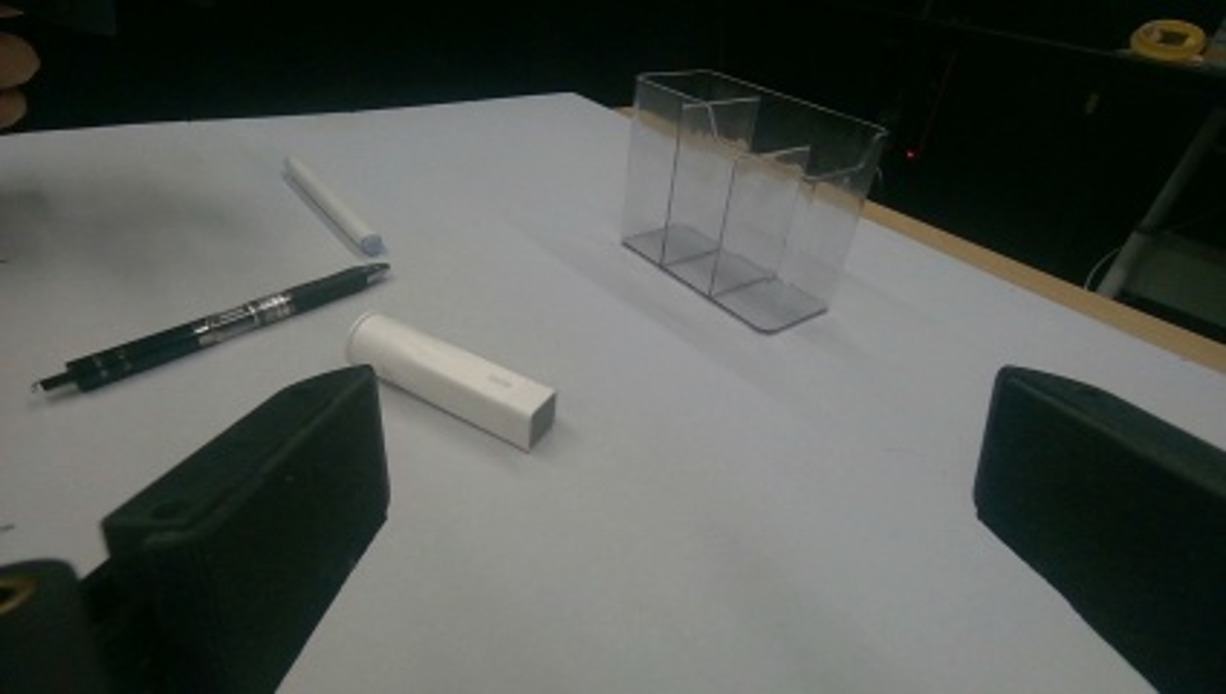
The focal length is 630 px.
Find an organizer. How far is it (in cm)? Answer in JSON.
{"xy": [750, 169], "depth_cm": 29.8}
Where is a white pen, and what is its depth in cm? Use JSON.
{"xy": [354, 226], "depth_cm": 36.0}
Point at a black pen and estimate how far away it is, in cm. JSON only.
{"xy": [146, 354], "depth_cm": 25.2}
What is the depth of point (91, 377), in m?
0.239
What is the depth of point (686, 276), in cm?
36.0
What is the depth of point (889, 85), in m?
1.810
